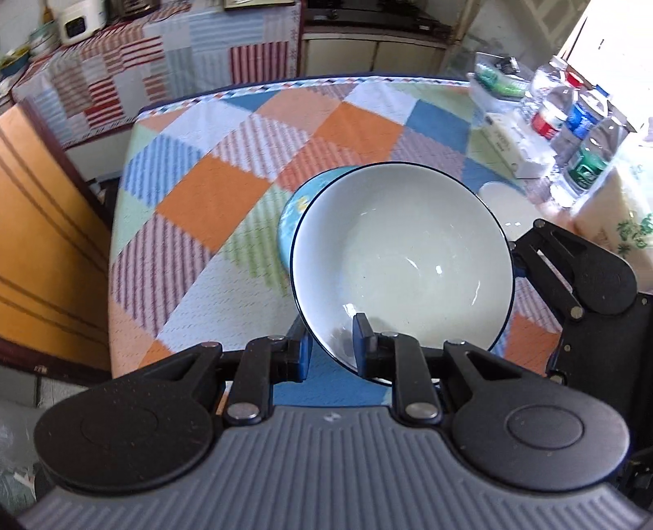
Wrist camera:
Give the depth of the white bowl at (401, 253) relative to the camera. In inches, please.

6.6

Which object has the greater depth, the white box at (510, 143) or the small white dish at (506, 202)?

white box

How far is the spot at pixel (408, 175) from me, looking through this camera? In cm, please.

16.1

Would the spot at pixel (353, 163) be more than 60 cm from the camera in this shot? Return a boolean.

false

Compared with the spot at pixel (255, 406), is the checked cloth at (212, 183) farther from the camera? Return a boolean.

true

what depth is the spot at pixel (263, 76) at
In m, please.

1.160

